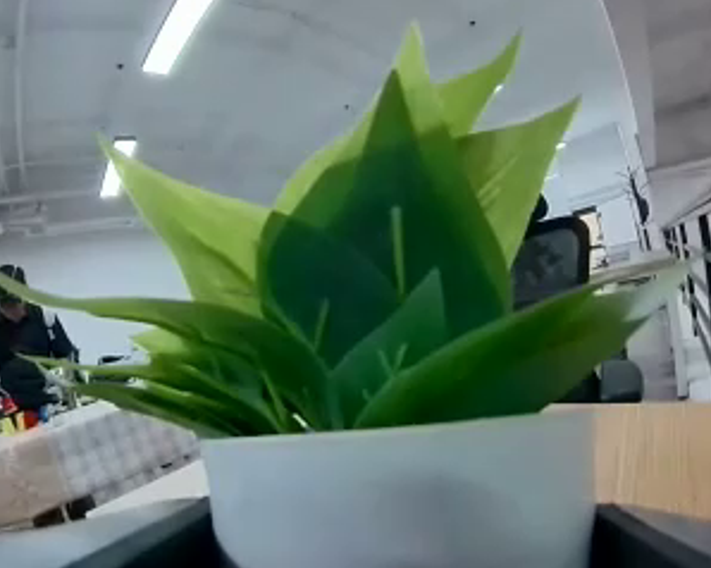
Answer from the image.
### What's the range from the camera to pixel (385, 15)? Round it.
about 11 feet

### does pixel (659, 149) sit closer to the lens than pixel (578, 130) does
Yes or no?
no

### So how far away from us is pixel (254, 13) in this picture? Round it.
about 10 feet

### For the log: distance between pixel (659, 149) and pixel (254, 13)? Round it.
about 21 feet

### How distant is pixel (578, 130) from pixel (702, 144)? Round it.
about 9 feet

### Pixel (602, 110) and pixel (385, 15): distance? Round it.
about 10 feet

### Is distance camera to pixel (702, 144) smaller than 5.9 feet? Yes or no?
no

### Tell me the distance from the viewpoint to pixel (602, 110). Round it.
about 13 feet

